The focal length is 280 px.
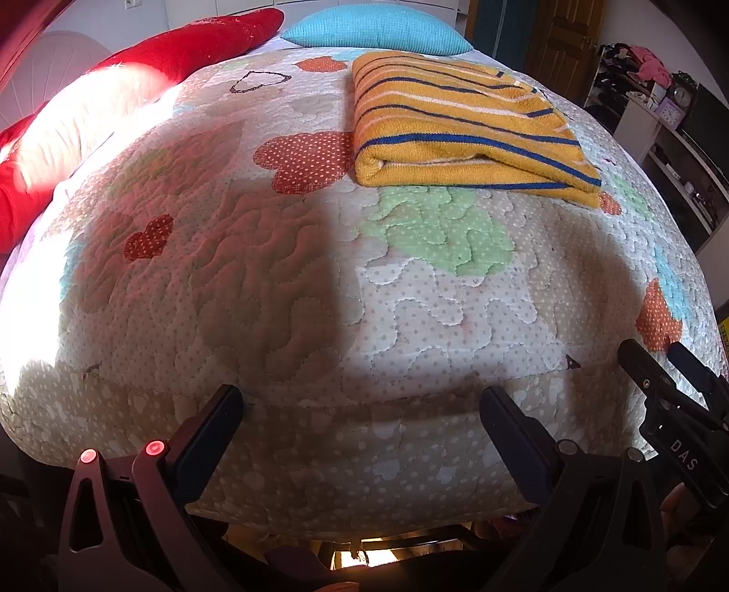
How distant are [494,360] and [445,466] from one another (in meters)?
0.053

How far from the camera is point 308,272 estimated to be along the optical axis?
0.133 m

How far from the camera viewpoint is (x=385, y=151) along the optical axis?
0.146 m

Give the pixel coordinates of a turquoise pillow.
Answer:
[378,28]

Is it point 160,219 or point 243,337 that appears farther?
point 160,219

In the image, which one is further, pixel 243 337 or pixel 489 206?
pixel 489 206

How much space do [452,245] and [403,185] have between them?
2.19 inches

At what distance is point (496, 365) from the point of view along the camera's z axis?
11.9cm

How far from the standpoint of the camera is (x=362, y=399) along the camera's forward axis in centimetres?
11.1

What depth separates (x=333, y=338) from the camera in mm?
120

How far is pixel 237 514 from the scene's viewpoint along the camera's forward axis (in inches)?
3.63

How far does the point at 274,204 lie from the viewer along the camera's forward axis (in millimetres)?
161

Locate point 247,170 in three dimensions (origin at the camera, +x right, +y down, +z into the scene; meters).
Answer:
(-0.088, -0.102, 0.184)

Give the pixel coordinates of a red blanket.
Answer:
(192,46)

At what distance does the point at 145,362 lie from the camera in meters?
0.106

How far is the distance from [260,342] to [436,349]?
0.077 m

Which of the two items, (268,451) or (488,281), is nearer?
(268,451)

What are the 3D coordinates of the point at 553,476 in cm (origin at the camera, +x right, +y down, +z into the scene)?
(5.2, 4.7, 5.2)

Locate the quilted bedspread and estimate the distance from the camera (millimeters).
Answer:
[296, 292], 128 millimeters

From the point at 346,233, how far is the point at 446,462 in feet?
0.404
